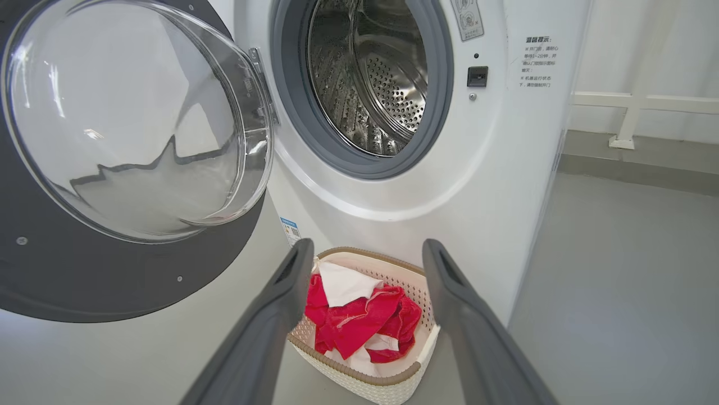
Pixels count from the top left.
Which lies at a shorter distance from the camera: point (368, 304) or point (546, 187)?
Point (546, 187).
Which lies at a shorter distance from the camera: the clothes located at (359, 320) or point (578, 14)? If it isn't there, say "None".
Point (578, 14).
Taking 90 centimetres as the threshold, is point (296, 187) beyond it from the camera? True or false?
False.
